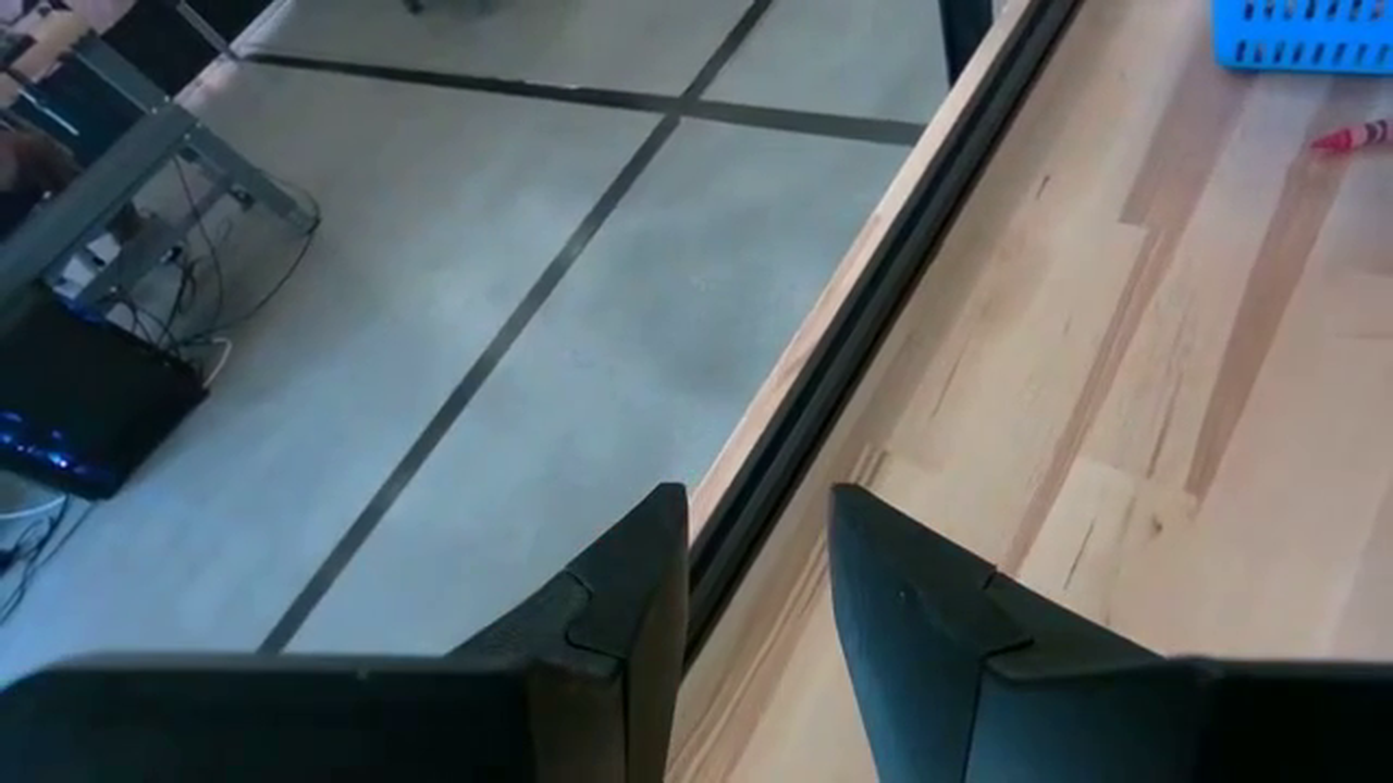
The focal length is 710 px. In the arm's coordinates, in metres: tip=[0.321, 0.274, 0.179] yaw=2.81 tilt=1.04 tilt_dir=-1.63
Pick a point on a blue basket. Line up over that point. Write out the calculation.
Blue basket: at (1328, 35)
Spot straight below the gripper: (953, 736)
Gap right in the picture ≈ 0.210 m
Gap up in the picture ≈ 0.247 m
Picture right, in the arm's axes = (cos(yaw), sin(yaw)) = (cos(2.81), sin(2.81)) = (-0.946, 0.326)
Picture up, in the arm's axes = (-sin(yaw), cos(yaw)) = (-0.326, -0.946)
Move = gap right * picture right + gap up * picture up = 0.210 * (-0.946, 0.326) + 0.247 * (-0.326, -0.946) = (-0.279, -0.165) m
Target = tip + move = (0.321, 0.274) + (-0.279, -0.165) = (0.042, 0.109) m
Distance to move = sqrt((-0.279)^2 + (-0.165)^2) = 0.324 m
Lined up already (within 0.02 m)? 0.324 >= 0.02, so no
